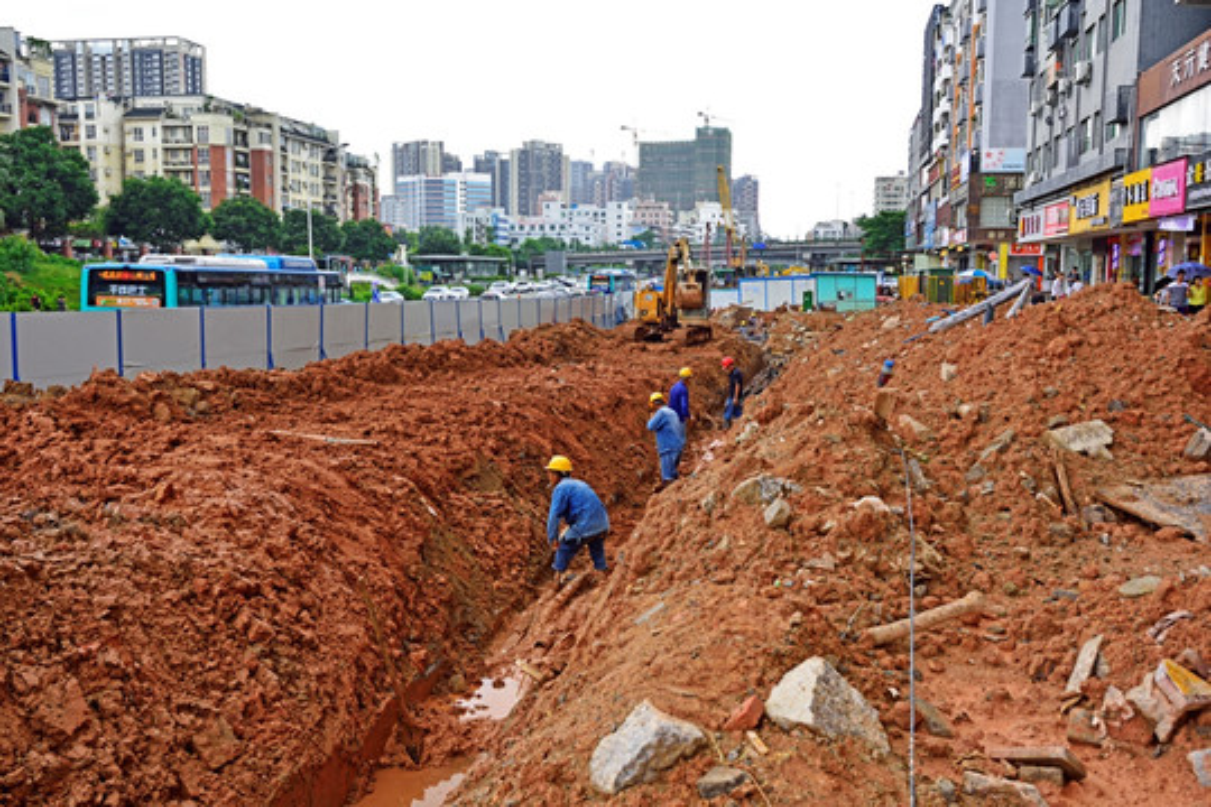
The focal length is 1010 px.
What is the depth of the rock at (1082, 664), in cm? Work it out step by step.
Opposite edges: (1096, 635), (1072, 694)
True size ≈ 39.7 cm
Size in the image = sqrt((1096 - 1072)^2 + (694 - 635)^2) = 64 px
Depth = focal length * true size / size in the image = 1010 * 39.7 / 64 = 626.5 cm
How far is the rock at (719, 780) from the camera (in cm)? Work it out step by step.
Opposite edges: (696, 787), (747, 774)
True size ≈ 27.0 cm
Size in the image = sqrt((747 - 696)^2 + (787 - 774)^2) = 53 px
Depth = focal length * true size / size in the image = 1010 * 27.0 / 53 = 514.5 cm
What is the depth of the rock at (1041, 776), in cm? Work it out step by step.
Opposite edges: (1017, 771), (1064, 777)
True size ≈ 25.3 cm
Size in the image = sqrt((1064 - 1017)^2 + (777 - 771)^2) = 47 px
Depth = focal length * true size / size in the image = 1010 * 25.3 / 47 = 543.7 cm
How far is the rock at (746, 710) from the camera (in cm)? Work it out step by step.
Opposite edges: (726, 730), (759, 697)
True size ≈ 25.8 cm
Size in the image = sqrt((759 - 726)^2 + (730 - 697)^2) = 47 px
Depth = focal length * true size / size in the image = 1010 * 25.8 / 47 = 554.4 cm
